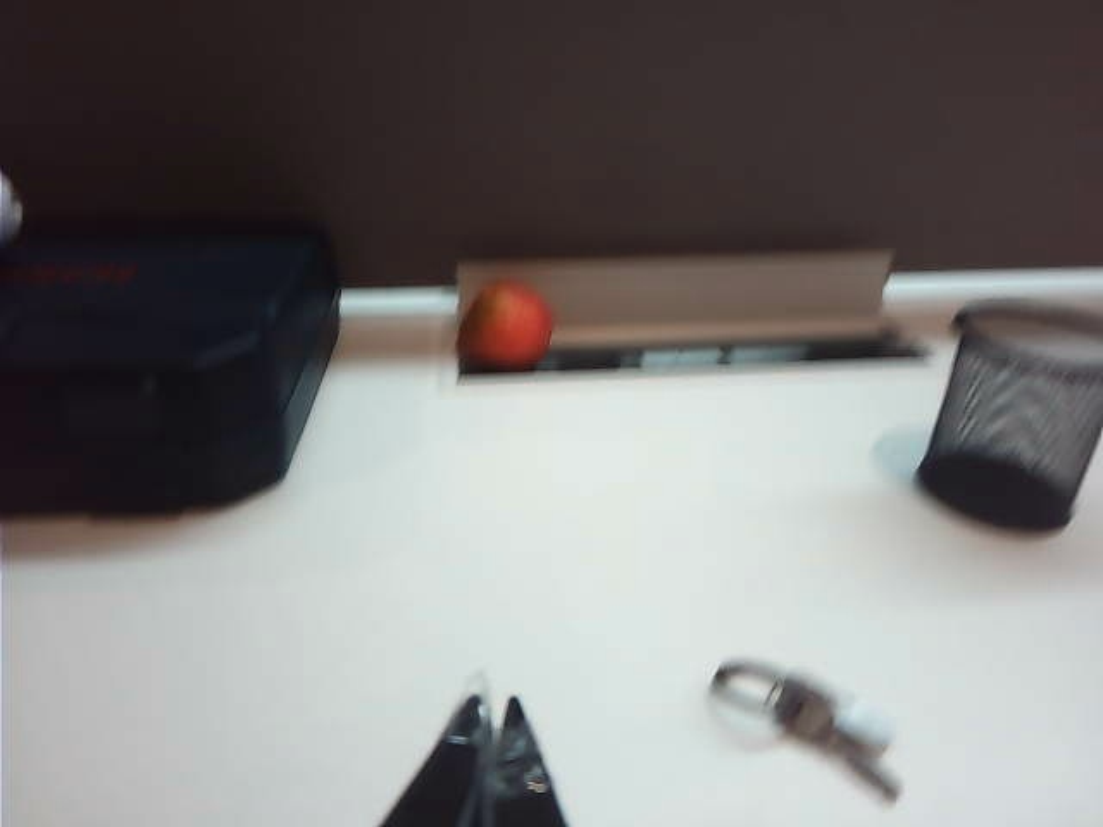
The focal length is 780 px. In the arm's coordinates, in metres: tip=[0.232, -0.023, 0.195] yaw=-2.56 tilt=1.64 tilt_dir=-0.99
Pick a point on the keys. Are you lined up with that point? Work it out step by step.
Keys: pixel (802, 707)
Where the gripper would land, going straight down: below the picture
Error right in the picture ~ 0.097 m
Error up in the picture ~ 0.168 m
Picture right, in the arm's axes = (cos(yaw), sin(yaw)) = (cos(-2.56), sin(-2.56)) = (-0.836, -0.549)
Picture up, in the arm's axes = (-sin(yaw), cos(yaw)) = (0.549, -0.836)
Move = error right * picture right + error up * picture up = 0.097 * (-0.836, -0.549) + 0.168 * (0.549, -0.836) = (0.011, -0.194) m
Goal = tip + move = (0.232, -0.023) + (0.011, -0.194) = (0.243, -0.217) m
Length of the move = sqrt(0.011**2 + (-0.194)**2) = 0.194 m
Lined up (within 0.02 m)? 0.194 >= 0.02, so no
